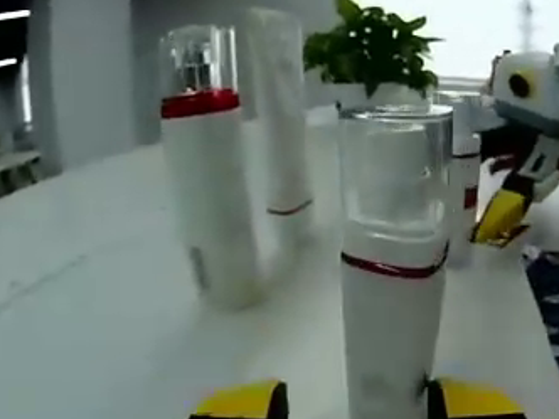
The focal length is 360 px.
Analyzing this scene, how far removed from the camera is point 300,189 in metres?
0.281

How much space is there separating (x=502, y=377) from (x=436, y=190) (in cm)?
11.2

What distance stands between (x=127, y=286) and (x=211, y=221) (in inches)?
4.44

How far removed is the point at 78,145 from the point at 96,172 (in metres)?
1.954

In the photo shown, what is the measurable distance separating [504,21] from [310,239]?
225.1 centimetres

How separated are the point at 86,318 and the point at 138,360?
72 mm

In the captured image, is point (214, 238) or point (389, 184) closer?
point (389, 184)

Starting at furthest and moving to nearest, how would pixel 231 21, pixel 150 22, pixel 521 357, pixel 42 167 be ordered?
pixel 150 22
pixel 231 21
pixel 42 167
pixel 521 357

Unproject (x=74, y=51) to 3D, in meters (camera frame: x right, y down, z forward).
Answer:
(-1.557, -1.135, 2.126)

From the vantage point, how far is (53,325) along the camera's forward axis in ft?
0.691

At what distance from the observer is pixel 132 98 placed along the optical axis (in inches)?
104.34

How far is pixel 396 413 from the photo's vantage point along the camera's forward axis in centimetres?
11.1

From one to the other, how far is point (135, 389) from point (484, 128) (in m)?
0.336

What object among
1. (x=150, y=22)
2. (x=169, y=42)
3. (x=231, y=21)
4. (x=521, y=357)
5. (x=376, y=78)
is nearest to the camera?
(x=521, y=357)

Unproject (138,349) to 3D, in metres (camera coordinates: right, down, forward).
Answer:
(-0.085, 0.079, 0.186)

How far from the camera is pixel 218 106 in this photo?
18.5 centimetres

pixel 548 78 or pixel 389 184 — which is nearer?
pixel 389 184

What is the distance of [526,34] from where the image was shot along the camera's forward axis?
1.614 meters

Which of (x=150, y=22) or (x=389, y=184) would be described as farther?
(x=150, y=22)

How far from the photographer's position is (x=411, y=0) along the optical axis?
194.9cm

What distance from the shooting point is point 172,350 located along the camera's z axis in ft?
0.604

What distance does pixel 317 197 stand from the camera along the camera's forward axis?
0.408 metres

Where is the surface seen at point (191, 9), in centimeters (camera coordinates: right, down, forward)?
(-89.9, -183.5, 288.5)
